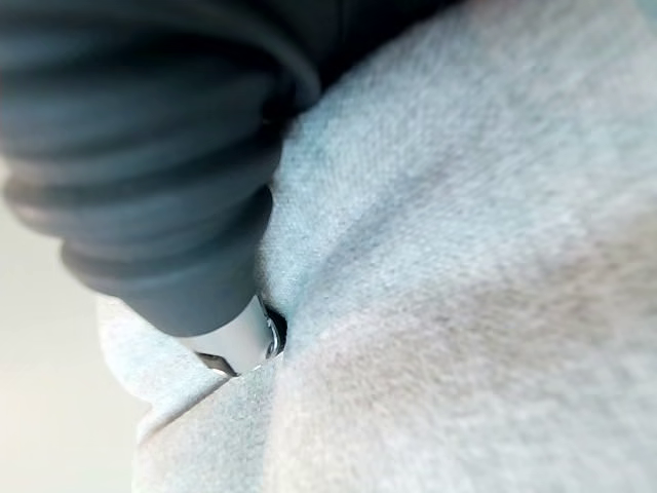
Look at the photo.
Compute the depth of the spot at (610, 188) in camera coordinates.
88 mm
what's the real distance the spot at (621, 25) to the spot at (551, 257)
70 mm
At what distance from the camera does the spot at (621, 25) appear?
87 mm
Where along the depth axis is the spot at (551, 257), counting from the camera?
97 mm
Let me know the depth of the spot at (459, 435).
100 mm
